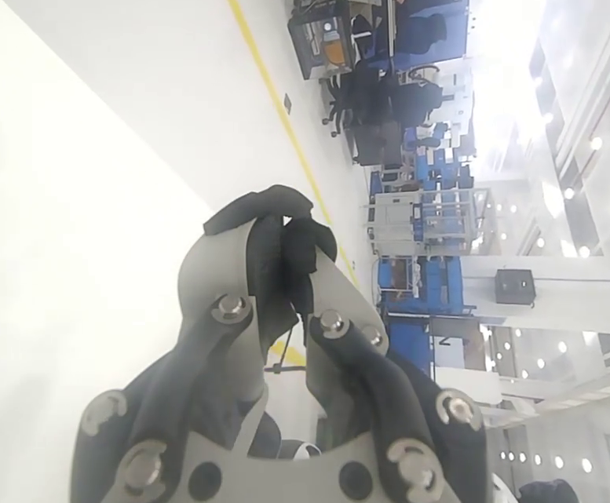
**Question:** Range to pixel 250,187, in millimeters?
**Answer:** About 2057 mm

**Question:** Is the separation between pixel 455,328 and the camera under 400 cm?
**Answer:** No

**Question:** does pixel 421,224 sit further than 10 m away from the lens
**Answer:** No

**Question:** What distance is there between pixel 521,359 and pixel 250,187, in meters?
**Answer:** About 9.684 m

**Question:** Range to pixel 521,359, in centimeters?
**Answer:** About 925.5 cm

